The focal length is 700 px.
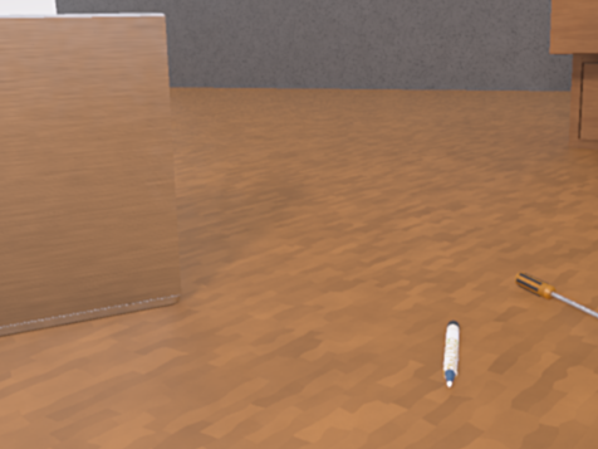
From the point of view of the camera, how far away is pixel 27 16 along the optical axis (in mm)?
437

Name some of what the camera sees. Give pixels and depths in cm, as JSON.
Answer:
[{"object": "pen", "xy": [451, 352], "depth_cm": 41.7}, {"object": "screwdriver", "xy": [549, 293], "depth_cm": 50.9}]

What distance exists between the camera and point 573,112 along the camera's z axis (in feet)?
3.994

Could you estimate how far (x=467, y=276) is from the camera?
1.895 feet

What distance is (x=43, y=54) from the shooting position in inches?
17.65

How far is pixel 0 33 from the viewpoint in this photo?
0.435 metres

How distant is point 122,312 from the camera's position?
0.533 metres
